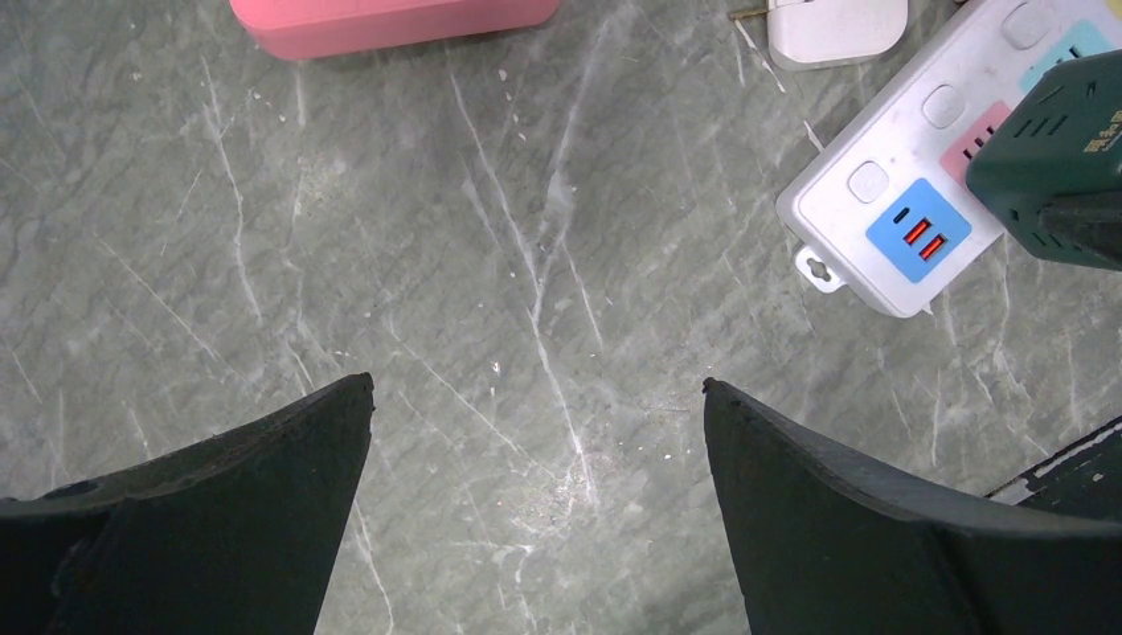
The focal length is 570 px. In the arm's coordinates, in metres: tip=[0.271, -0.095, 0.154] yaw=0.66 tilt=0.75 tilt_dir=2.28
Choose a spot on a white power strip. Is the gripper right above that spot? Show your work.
White power strip: at (885, 217)
Going straight down, the gripper lands at: (560, 315)
Offset right in the picture ≈ 0.142 m
Offset up in the picture ≈ 0.049 m
Picture right, in the arm's axes = (cos(yaw), sin(yaw)) = (cos(0.66), sin(0.66)) = (0.790, 0.613)
Picture up, in the arm's axes = (-sin(yaw), cos(yaw)) = (-0.613, 0.790)
Move = offset right · picture right + offset up · picture up = 0.142 · (0.790, 0.613) + 0.049 · (-0.613, 0.790) = (0.082, 0.126) m
Target = tip + move = (0.271, -0.095) + (0.082, 0.126) = (0.353, 0.031) m
Length of the move = √(0.082² + 0.126²) = 0.150 m
Lined up (within 0.02 m)? 0.150 ≥ 0.02, so no
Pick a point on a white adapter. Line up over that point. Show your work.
White adapter: at (827, 32)
Going straight down, the gripper lands at: (560, 315)
Offset right in the picture ≈ 0.117 m
Offset up in the picture ≈ 0.129 m
Picture right, in the arm's axes = (cos(yaw), sin(yaw)) = (cos(0.66), sin(0.66)) = (0.790, 0.613)
Picture up, in the arm's axes = (-sin(yaw), cos(yaw)) = (-0.613, 0.790)
Move = offset right · picture right + offset up · picture up = 0.117 · (0.790, 0.613) + 0.129 · (-0.613, 0.790) = (0.013, 0.174) m
Target = tip + move = (0.271, -0.095) + (0.013, 0.174) = (0.284, 0.079) m
Length of the move = √(0.013² + 0.174²) = 0.174 m
Lined up before the move (within 0.02 m)? 0.174 ≥ 0.02, so no
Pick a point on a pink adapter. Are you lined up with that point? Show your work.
Pink adapter: at (302, 29)
Going straight down, the gripper lands at: (560, 315)
Offset right in the picture ≈ -0.103 m
Offset up in the picture ≈ 0.122 m
Picture right, in the arm's axes = (cos(yaw), sin(yaw)) = (cos(0.66), sin(0.66)) = (0.790, 0.613)
Picture up, in the arm's axes = (-sin(yaw), cos(yaw)) = (-0.613, 0.790)
Move = offset right · picture right + offset up · picture up = -0.103 · (0.790, 0.613) + 0.122 · (-0.613, 0.790) = (-0.156, 0.033) m
Target = tip + move = (0.271, -0.095) + (-0.156, 0.033) = (0.115, -0.062) m
Length of the move = √((-0.156)² + 0.033²) = 0.159 m
Lined up (within 0.02 m)? 0.159 ≥ 0.02, so no
